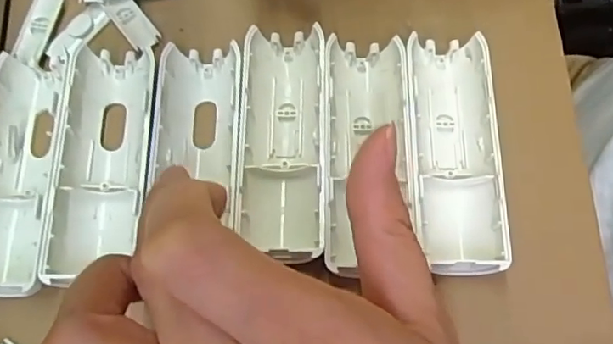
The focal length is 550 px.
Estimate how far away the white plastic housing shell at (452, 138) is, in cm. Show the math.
Opposite edges: (432, 40), (457, 276)
Actual size ≈ 9.3 cm
Size in pixels = √((457 - 432)² + (276 - 40)²) = 237 px
Distance = focal length · actual size / size in pixels = 550 · 9.3 / 237 = 21.6 cm
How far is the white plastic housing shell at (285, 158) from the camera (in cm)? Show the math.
Opposite edges: (278, 33), (276, 259)
Actual size ≈ 8.9 cm
Size in pixels = √((278 - 276)² + (259 - 33)²) = 226 px
Distance = focal length · actual size / size in pixels = 550 · 8.9 / 226 = 21.7 cm
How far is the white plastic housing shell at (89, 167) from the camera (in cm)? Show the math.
Opposite edges: (106, 50), (66, 286)
Actual size ≈ 9.3 cm
Size in pixels = √((106 - 66)² + (286 - 50)²) = 239 px
Distance = focal length · actual size / size in pixels = 550 · 9.3 / 239 = 21.4 cm
